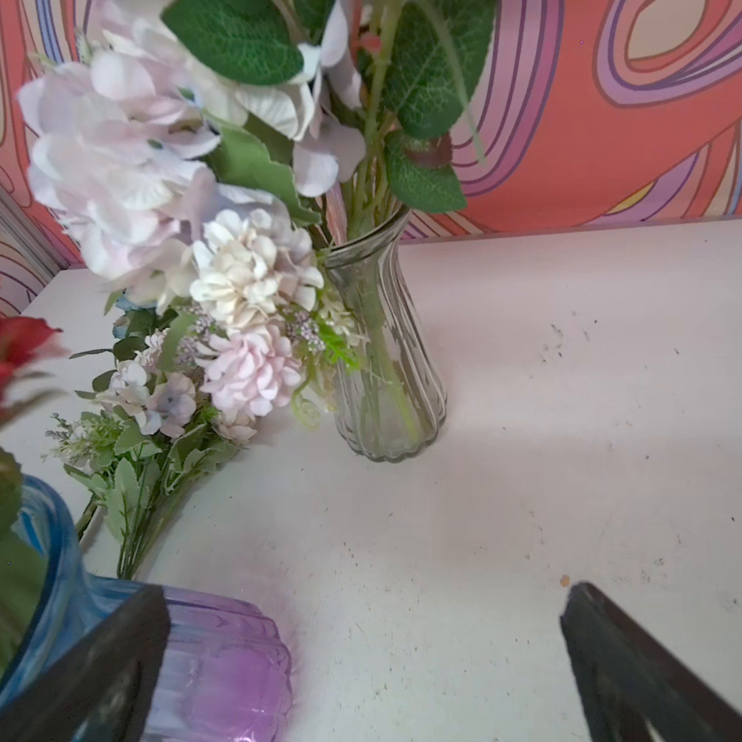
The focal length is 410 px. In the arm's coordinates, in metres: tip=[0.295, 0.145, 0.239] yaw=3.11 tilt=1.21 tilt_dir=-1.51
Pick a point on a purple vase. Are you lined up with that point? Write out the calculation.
Purple vase: at (222, 694)
Where the gripper would land if lowered vertically: (441, 709)
Gap right in the picture ≈ -0.111 m
Gap up in the picture ≈ 0.003 m
Picture right, in the arm's axes = (cos(yaw), sin(yaw)) = (cos(3.11), sin(3.11)) = (-1.000, 0.032)
Picture up, in the arm's axes = (-sin(yaw), cos(yaw)) = (-0.032, -1.000)
Move = gap right * picture right + gap up * picture up = -0.111 * (-1.000, 0.032) + 0.003 * (-0.032, -1.000) = (0.111, -0.007) m
Goal = tip + move = (0.295, 0.145) + (0.111, -0.007) = (0.406, 0.138) m
Length of the move = sqrt(0.111^2 + (-0.007)^2) = 0.111 m
Lined up (within 0.02 m)? 0.111 >= 0.02, so no
